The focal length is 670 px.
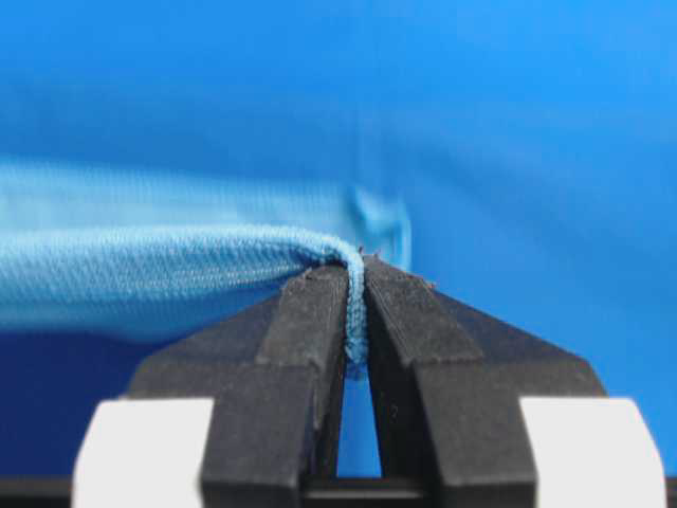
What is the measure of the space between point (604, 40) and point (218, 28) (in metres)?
0.173

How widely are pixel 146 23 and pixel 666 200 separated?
22.7cm

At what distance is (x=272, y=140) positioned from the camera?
0.265 metres

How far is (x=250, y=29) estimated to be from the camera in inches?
11.38

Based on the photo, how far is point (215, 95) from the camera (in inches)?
10.70

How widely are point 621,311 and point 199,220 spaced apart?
0.158 meters

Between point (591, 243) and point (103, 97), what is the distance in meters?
0.199

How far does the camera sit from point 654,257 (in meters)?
0.257

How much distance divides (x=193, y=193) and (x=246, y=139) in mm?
32

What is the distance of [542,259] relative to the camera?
252mm

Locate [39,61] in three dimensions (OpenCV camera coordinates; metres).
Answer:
(-0.116, -0.076, 0.271)

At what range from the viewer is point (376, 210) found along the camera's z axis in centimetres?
25.4

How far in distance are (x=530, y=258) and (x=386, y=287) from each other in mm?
144

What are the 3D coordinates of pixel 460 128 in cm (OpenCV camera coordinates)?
(5.5, -5.0, 27.5)

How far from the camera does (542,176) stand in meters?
0.269

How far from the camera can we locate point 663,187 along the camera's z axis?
0.272 m

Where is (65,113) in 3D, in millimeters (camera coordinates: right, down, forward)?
(-102, -53, 261)

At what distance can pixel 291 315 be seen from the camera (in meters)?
0.105
